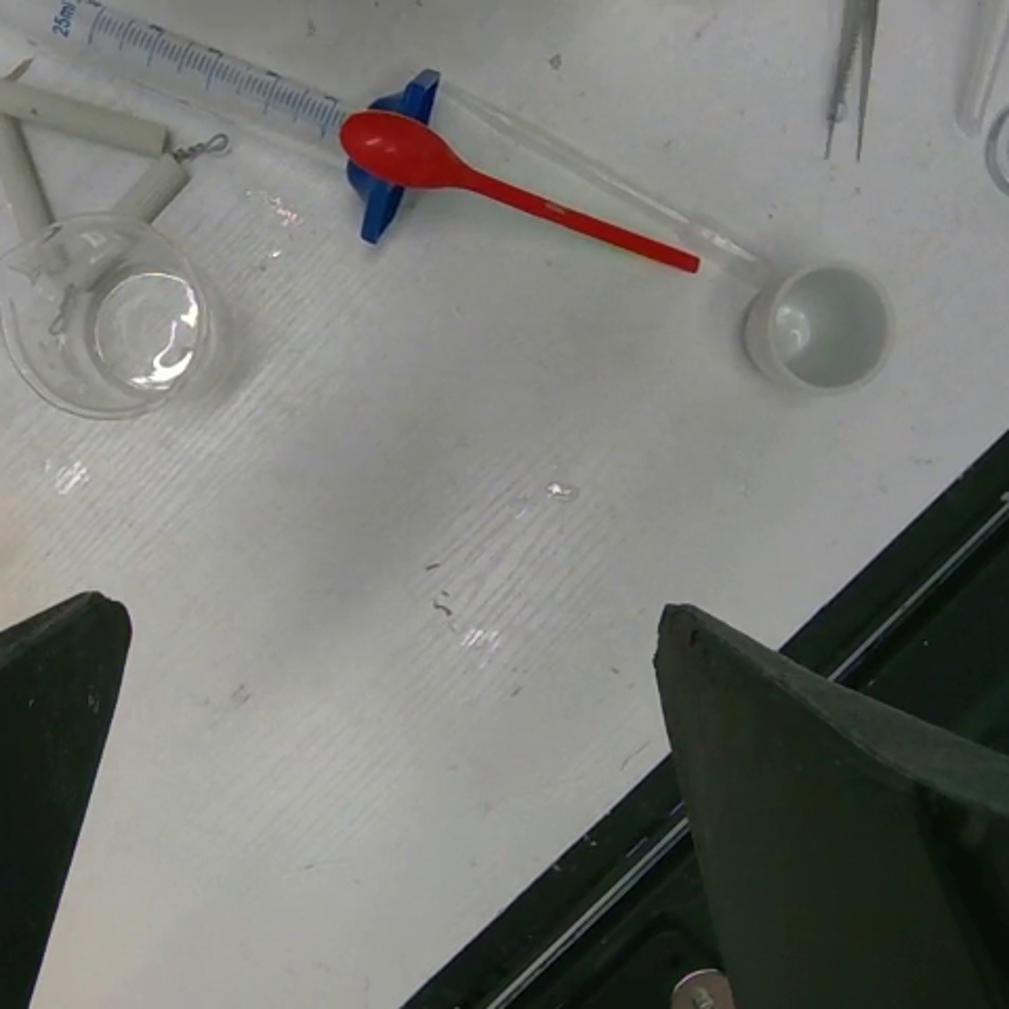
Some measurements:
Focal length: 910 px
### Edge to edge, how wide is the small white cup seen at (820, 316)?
Roughly 4.8 centimetres

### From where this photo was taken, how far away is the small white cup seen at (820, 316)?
Roughly 33.0 centimetres

